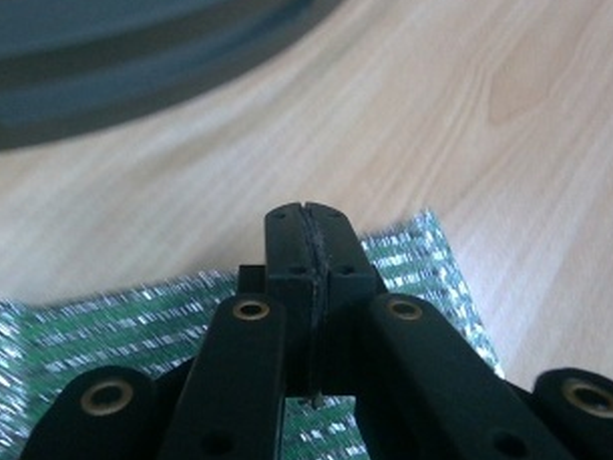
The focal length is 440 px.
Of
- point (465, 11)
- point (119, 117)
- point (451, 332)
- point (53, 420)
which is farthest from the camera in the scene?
point (465, 11)

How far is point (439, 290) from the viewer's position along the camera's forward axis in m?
0.14

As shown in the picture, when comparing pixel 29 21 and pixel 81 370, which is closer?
pixel 81 370

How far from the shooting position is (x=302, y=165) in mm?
151

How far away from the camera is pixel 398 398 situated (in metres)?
0.06

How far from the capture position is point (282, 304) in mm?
76

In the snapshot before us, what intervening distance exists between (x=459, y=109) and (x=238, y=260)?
0.352ft

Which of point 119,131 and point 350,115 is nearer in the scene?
point 119,131

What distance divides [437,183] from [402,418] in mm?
112

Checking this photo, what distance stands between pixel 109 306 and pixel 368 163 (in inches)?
3.85

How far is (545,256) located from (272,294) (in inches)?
4.70

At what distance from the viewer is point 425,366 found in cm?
6.2

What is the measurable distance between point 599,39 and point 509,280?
136 mm

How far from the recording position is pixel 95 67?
0.361ft

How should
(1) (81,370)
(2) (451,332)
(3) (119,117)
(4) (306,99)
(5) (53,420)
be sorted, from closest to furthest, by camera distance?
1. (5) (53,420)
2. (2) (451,332)
3. (1) (81,370)
4. (3) (119,117)
5. (4) (306,99)

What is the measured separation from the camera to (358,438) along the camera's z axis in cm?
11.9

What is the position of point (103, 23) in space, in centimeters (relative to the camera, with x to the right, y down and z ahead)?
(-7.5, -7.7, 15.4)

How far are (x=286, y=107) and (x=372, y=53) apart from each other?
0.154 feet

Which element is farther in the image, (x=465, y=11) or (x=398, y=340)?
(x=465, y=11)

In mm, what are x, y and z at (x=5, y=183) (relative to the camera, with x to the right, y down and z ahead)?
(-92, -14, 124)

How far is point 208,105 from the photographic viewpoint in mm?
151

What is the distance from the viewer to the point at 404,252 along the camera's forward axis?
14.7 cm

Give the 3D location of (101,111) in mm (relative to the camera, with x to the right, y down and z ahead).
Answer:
(-65, -38, 133)
